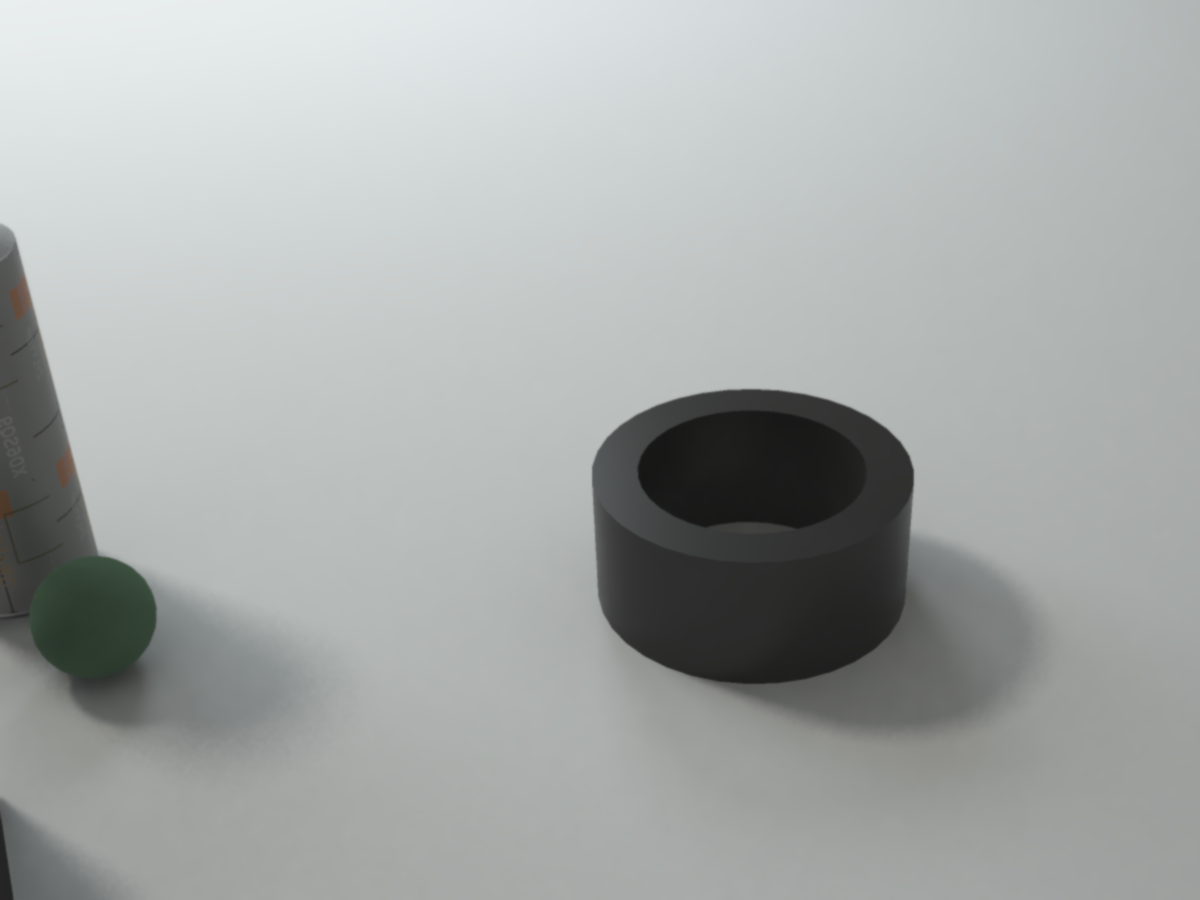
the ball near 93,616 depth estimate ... 49.1 centimetres
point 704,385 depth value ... 66.3 centimetres
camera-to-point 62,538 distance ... 53.8 centimetres
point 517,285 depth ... 75.4 centimetres
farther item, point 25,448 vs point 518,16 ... point 518,16
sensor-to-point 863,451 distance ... 52.3 centimetres
